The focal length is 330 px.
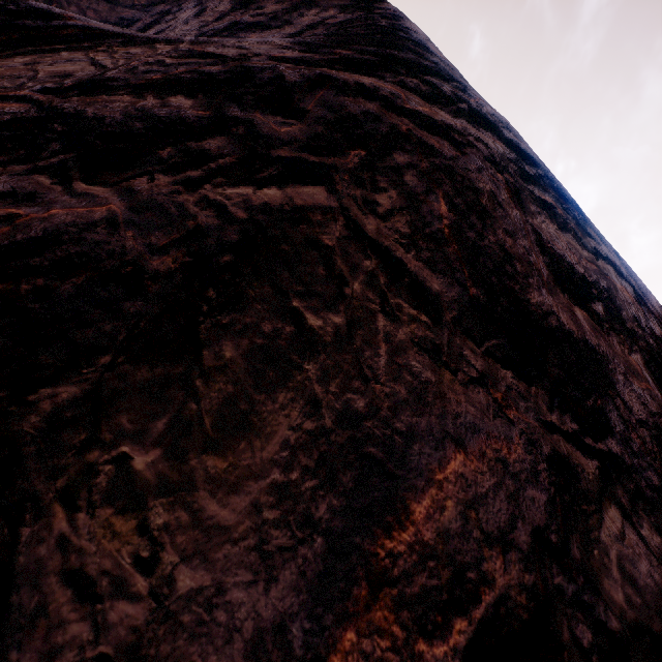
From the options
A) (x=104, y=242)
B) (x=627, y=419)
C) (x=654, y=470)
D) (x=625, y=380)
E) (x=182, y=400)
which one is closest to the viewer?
(x=182, y=400)

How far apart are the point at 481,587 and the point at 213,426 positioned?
2.06ft

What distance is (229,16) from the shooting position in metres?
5.61

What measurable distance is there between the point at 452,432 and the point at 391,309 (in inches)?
15.2

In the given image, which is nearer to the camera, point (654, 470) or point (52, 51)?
point (654, 470)

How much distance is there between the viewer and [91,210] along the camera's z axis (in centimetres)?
92

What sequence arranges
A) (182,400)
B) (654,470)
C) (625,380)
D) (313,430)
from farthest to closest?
(625,380)
(654,470)
(313,430)
(182,400)

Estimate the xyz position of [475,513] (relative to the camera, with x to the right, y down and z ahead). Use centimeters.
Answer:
(33, 41, 75)

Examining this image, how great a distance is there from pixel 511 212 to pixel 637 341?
851mm

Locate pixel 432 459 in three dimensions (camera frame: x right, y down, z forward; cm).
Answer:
(24, 31, 79)

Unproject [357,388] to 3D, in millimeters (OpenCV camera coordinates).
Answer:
(66, 144, 828)

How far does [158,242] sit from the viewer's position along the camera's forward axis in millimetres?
901

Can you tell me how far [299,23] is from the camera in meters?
5.23

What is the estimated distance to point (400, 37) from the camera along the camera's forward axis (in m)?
3.68

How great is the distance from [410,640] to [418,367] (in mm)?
571

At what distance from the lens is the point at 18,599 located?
0.45 metres

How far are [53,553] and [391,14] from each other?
6657 mm

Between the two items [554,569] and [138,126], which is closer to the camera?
[554,569]

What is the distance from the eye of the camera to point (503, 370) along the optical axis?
1.07 metres

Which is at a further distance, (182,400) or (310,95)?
(310,95)

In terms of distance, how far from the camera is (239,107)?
141 centimetres

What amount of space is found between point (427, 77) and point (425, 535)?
2.71 metres

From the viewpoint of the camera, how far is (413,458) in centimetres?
77
